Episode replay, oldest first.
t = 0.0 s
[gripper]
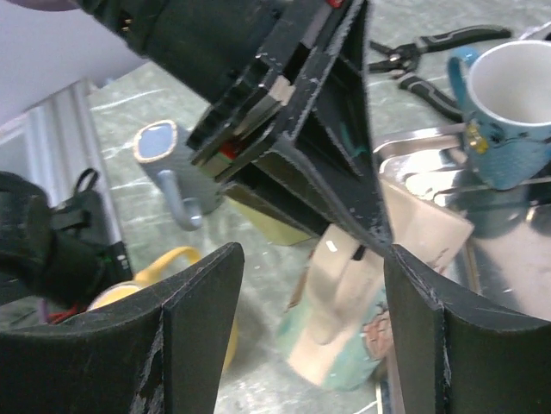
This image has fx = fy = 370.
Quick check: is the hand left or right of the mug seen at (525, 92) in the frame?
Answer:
left
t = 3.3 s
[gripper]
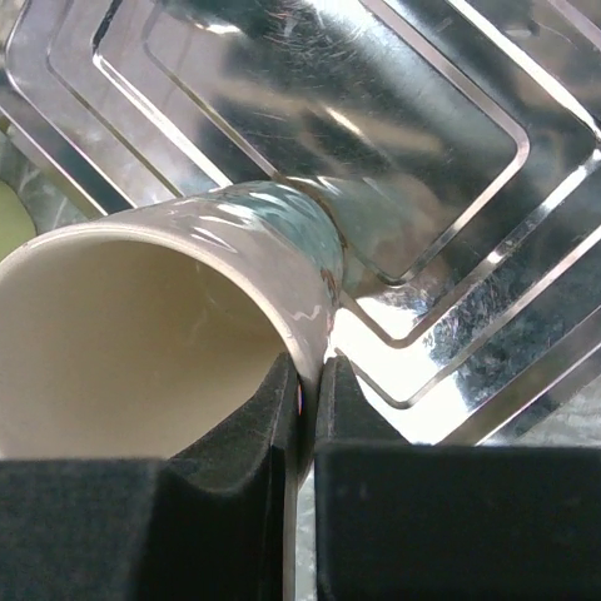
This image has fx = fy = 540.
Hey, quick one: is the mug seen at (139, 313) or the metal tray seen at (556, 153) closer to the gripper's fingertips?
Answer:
the mug
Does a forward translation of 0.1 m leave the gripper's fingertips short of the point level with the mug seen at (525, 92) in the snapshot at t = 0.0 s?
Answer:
yes
